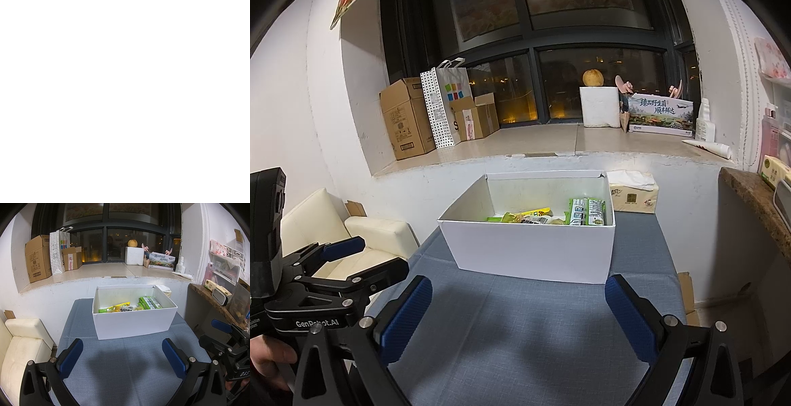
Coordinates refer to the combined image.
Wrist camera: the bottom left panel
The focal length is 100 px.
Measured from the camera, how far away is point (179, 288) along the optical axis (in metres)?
0.631

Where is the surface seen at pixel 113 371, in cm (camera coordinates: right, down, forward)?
(-2.8, 17.5, 23.7)

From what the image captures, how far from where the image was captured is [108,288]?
43.0 cm

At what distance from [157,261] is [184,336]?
72.2 centimetres

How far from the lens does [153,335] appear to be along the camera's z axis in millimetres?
354

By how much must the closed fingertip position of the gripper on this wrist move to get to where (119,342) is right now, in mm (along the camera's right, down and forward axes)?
(-14, 76, 192)

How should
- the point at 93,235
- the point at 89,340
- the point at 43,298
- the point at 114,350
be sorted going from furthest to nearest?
1. the point at 93,235
2. the point at 43,298
3. the point at 89,340
4. the point at 114,350

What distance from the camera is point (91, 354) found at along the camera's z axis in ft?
0.906

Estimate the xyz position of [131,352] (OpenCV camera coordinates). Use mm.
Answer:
(27, 135, 293)

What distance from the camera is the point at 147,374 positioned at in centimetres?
22.9

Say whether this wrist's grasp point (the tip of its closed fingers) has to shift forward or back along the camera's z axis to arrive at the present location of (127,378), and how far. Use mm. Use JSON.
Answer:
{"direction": "forward", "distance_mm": 90}

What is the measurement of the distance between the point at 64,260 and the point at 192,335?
3.389 feet

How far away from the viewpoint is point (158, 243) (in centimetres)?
88.0

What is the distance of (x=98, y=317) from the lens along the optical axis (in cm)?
26.3

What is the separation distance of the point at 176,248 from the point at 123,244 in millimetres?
600

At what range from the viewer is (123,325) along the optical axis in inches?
11.70

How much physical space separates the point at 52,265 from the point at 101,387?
888mm

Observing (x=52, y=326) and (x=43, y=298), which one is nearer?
(x=43, y=298)

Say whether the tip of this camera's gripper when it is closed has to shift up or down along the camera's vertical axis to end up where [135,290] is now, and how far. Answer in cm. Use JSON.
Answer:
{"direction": "up", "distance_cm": 13.5}

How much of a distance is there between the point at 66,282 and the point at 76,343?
513mm

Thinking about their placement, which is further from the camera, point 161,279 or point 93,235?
point 93,235

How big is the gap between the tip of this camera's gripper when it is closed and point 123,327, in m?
0.177

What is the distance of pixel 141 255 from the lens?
78.7cm

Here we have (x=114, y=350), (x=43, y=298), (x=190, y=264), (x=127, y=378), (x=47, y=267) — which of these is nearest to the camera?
(x=127, y=378)

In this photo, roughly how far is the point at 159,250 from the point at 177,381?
1232mm

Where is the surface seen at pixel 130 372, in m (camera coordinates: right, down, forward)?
(0.022, 0.177, 0.238)

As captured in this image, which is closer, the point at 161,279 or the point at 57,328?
the point at 161,279
